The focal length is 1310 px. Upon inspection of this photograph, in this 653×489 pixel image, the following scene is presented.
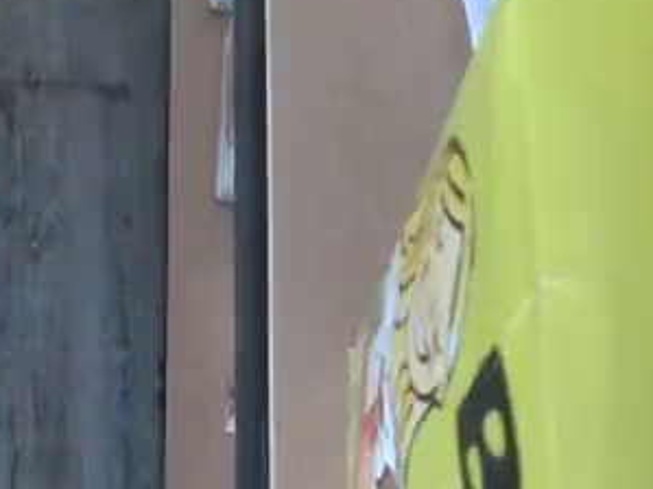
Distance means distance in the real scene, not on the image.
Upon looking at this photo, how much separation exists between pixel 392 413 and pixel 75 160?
0.907 meters

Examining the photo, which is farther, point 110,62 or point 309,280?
point 110,62

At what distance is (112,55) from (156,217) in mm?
145

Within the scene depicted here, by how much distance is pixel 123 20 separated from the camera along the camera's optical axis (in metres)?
1.129

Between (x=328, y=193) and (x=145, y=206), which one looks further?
(x=145, y=206)

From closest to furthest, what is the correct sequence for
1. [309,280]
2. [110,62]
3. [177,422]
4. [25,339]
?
1. [309,280]
2. [177,422]
3. [25,339]
4. [110,62]

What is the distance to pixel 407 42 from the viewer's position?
310 mm

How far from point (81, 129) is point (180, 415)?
27.7 centimetres

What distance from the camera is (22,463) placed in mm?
982

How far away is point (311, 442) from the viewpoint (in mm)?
272

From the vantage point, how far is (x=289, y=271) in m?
0.286

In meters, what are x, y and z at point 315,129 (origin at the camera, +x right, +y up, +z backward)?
(-0.002, 0.026, -0.299)

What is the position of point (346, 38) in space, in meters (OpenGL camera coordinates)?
(0.005, 0.047, -0.309)

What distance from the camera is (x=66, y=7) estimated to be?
1125 millimetres

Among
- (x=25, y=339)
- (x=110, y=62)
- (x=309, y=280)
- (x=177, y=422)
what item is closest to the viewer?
(x=309, y=280)

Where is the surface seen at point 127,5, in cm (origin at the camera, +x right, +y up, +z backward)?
(-16.5, 19.7, -113.5)

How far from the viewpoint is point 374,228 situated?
0.960 feet

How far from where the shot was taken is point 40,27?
1.114 metres

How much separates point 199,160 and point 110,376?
0.179m

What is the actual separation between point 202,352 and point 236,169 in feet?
2.058

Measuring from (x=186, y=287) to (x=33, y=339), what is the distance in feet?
0.447

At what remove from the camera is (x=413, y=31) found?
31.2 cm

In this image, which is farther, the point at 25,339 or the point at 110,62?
the point at 110,62
